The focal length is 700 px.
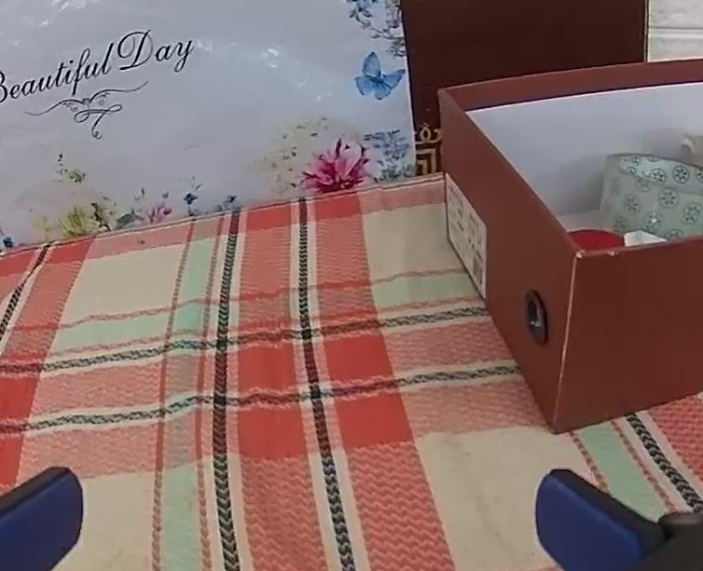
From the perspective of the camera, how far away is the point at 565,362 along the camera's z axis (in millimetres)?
285

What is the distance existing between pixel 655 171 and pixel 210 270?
299mm

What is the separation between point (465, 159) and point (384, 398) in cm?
13.6

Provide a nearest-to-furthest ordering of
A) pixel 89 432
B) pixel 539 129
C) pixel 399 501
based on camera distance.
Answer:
pixel 399 501 → pixel 89 432 → pixel 539 129

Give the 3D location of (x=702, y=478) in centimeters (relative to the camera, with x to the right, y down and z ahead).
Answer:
(15.7, 8.3, 27.2)

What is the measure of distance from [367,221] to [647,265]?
0.241 metres

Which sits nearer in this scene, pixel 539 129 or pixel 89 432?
pixel 89 432

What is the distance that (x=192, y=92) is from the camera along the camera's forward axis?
478 millimetres

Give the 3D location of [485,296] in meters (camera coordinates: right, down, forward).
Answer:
(0.076, 0.006, 0.390)

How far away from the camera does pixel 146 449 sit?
31.7 cm

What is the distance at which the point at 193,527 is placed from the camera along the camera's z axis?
276mm

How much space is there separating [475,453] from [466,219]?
0.145 meters

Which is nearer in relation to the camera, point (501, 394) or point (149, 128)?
point (501, 394)

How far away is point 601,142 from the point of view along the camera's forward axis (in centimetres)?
42.6

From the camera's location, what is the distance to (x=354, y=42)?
47.9 cm

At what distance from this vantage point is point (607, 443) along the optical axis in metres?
0.303

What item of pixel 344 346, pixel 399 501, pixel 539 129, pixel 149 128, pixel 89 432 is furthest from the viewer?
pixel 149 128

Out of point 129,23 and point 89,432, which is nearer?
point 89,432

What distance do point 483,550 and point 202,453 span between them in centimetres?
13.4

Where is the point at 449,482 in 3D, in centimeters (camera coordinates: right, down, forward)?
(4.3, 8.4, 29.0)

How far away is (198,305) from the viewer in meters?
0.408

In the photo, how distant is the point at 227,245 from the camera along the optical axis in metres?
0.464

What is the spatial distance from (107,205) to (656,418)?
1.356ft
